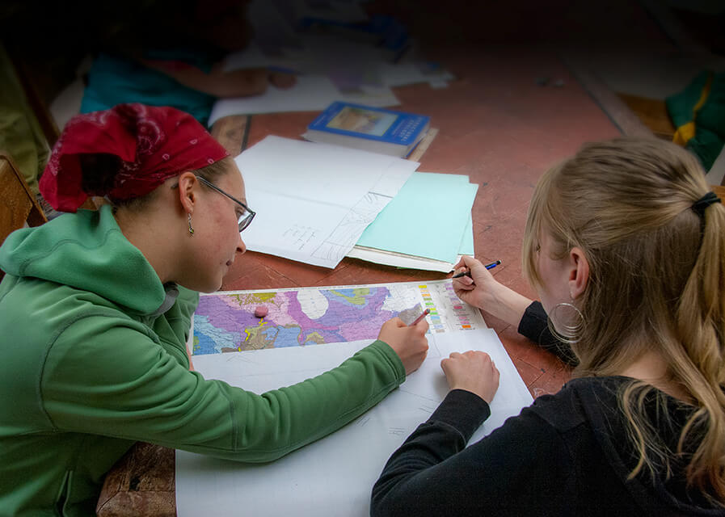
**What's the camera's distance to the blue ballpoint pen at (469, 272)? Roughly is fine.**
approximately 51 in

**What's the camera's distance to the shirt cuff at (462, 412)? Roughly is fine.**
approximately 41 in

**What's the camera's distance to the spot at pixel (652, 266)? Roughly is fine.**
approximately 37 in

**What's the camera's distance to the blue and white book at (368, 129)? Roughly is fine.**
approximately 69 in

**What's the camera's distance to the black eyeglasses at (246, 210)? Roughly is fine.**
approximately 44 in

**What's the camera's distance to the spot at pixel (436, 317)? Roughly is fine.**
approximately 49 in

